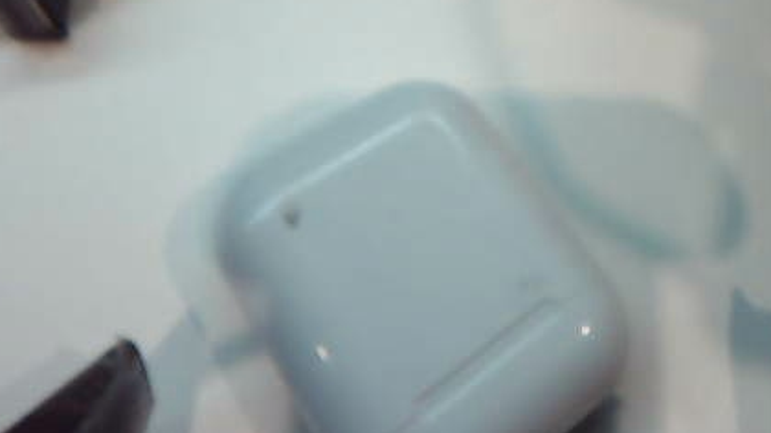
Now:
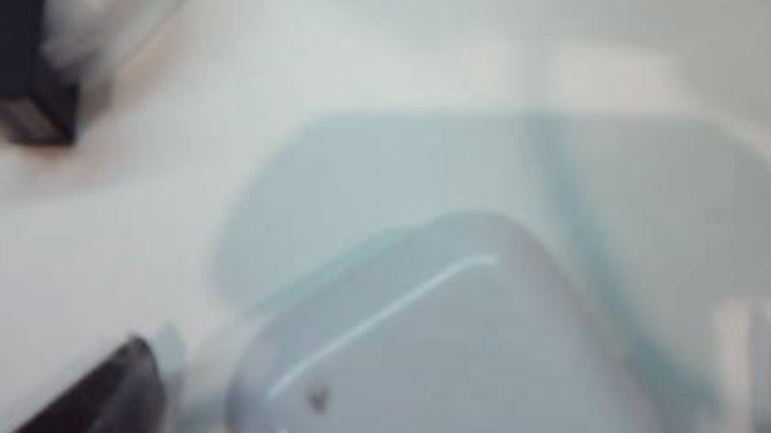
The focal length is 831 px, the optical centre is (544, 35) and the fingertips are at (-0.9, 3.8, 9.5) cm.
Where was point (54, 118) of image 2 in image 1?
[50, 13]
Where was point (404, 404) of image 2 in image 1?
[363, 223]
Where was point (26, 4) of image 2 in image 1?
out of view
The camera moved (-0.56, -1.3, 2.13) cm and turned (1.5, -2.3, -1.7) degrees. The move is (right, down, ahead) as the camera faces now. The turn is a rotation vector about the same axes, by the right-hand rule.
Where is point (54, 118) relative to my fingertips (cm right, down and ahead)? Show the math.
Same point in image 1: (50, 13)
Lens distortion: small
Without the rotation = (50, 13) rotated by (-1.5, 2.3, 1.7) degrees = (95, 21)
Parallax in y = 21 - 118 = -97 px
Pixels from centre = 21 - 35 = -14 px
Depth = (focal length * move down - pixels from centre * move ahead) / parallax = (831 * (-1.3) - (-14) * 2.13) / (-97) = (-1080.3 - (-29.82)) / (-97) = -1050.48 / (-97) = 10.8 cm
Right of the camera = (x - centre x) * depth / focal length = (54 - 544) * 10.8 / 831 = -6.4 cm
Down from the camera = (y - centre y) * depth / focal length = (118 - 35) * 10.8 / 831 = 1.1 cm
From the fingertips = (right, down, depth) - fingertips = (-6.4, 1.1, 10.8) - (-0.9, 3.8, 9.5) = (-5.5, -2.7, 1.3) cm
Between the fingers? no
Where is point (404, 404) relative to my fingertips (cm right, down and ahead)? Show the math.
Same point in image 1: (363, 223)
Lens distortion: small
Without the rotation = (363, 223) rotated by (-1.5, 2.3, 1.7) degrees = (391, 239)
Parallax in y = 239 - 404 = -165 px
Pixels from centre = 239 - 35 = 204 px
Depth = (focal length * move down - pixels from centre * move ahead) / parallax = (831 * (-1.3) - 204 * 2.13) / (-165) = (-1080.3 - 434.52) / (-165) = -1514.82 / (-165) = 9.2 cm
Right of the camera = (x - centre x) * depth / focal length = (404 - 544) * 9.2 / 831 = -1.5 cm
Down from the camera = (y - centre y) * depth / focal length = (404 - 35) * 9.2 / 831 = 4.1 cm
From the fingertips = (right, down, depth) - fingertips = (-1.5, 4.1, 9.2) - (-0.9, 3.8, 9.5) = (-0.6, 0.3, -0.3) cm
Between the fingers? yes
